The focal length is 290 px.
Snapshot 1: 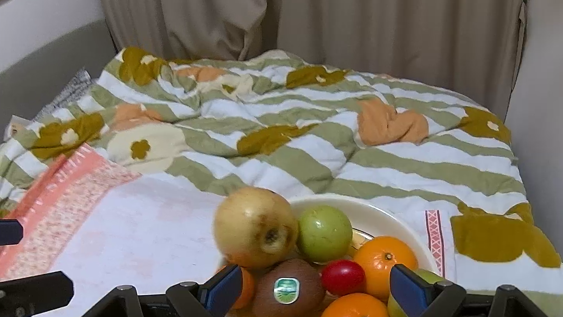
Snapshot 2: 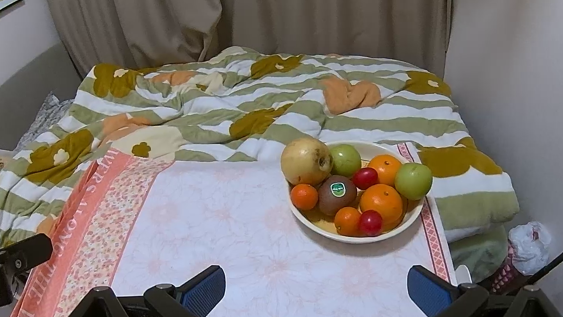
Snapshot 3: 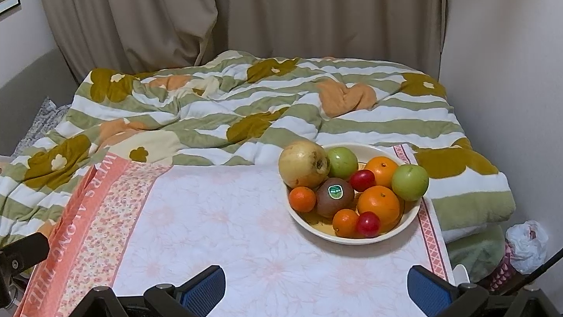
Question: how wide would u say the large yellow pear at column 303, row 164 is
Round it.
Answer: Just about 7 centimeters.

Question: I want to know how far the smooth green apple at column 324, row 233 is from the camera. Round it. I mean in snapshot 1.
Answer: I'd say 25 centimeters.

